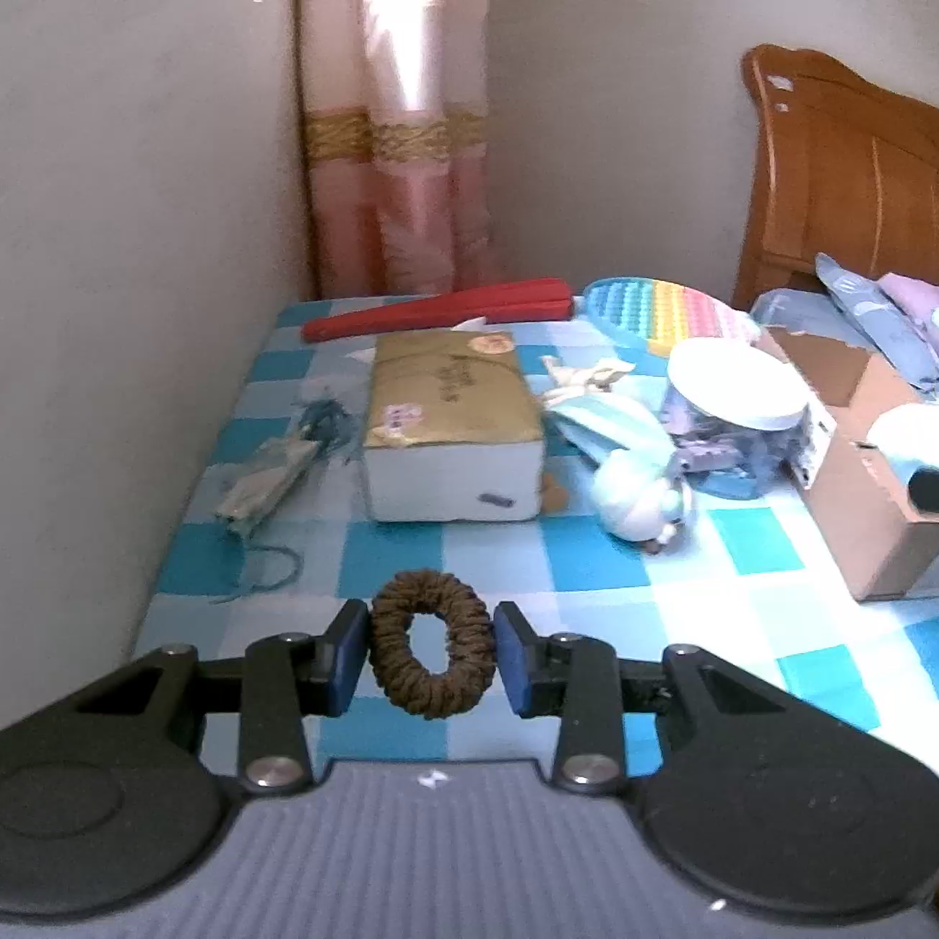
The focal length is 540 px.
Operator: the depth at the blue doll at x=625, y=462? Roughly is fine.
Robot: 27 centimeters
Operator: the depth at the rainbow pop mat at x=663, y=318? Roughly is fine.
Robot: 50 centimeters
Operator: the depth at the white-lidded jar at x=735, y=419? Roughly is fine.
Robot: 27 centimeters
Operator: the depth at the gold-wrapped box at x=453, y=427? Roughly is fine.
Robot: 27 centimeters
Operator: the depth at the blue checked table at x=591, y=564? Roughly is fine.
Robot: 27 centimeters
